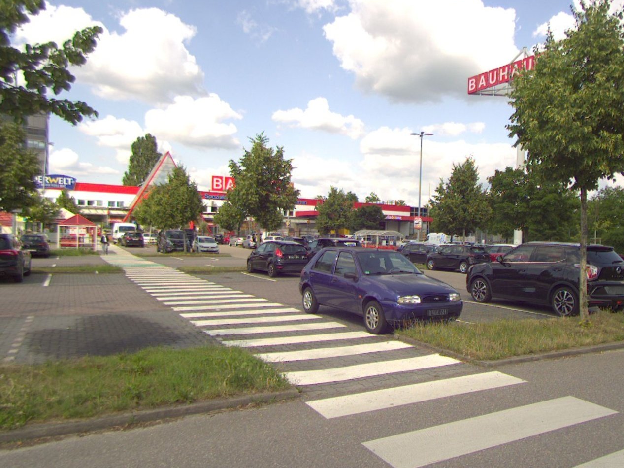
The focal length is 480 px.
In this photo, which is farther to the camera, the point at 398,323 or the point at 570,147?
the point at 398,323

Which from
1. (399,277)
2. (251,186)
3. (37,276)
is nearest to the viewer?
(399,277)

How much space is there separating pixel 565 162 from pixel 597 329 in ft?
8.83

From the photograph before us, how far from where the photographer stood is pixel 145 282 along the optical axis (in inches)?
609

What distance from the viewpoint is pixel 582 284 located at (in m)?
8.21

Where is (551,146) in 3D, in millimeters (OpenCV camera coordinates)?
(3690, -1296, 7218)

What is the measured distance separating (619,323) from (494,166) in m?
26.1

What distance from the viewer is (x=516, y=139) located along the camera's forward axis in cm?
890

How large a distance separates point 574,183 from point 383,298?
4.00m

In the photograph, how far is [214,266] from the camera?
22.0m

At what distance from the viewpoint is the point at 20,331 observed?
25.0ft

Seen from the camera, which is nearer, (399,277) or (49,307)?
(399,277)

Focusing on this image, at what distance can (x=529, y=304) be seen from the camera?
11.4 meters

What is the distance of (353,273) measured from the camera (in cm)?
848

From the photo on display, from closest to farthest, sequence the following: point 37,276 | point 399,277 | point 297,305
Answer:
point 399,277 → point 297,305 → point 37,276

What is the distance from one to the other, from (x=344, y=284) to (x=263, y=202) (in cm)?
1564

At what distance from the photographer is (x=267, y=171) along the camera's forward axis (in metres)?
23.4

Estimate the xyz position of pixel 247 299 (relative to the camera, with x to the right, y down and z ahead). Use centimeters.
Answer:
(-150, 148, 1151)

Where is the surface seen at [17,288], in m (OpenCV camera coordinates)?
(-7.38, 1.34, 12.84)

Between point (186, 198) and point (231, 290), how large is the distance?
86.7 feet

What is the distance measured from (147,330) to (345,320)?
11.0ft

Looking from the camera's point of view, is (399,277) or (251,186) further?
(251,186)

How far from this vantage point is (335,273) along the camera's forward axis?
9.07 m
